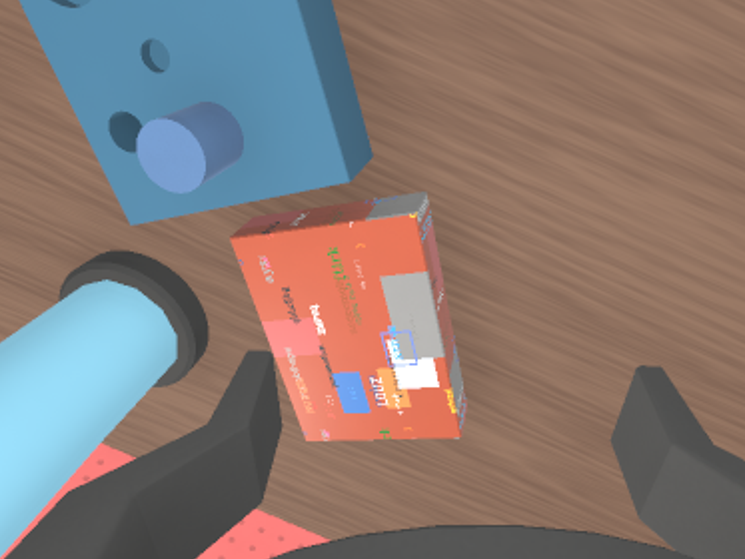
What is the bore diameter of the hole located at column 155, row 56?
1.3cm.

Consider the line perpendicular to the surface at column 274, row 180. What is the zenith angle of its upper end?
0 degrees.

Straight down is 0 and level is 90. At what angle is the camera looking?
30 degrees.

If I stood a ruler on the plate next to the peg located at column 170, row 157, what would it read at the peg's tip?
3.4cm.

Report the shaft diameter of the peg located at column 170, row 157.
2.8cm.

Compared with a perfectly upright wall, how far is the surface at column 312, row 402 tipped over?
90 degrees.

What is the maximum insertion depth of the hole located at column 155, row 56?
0.6cm.

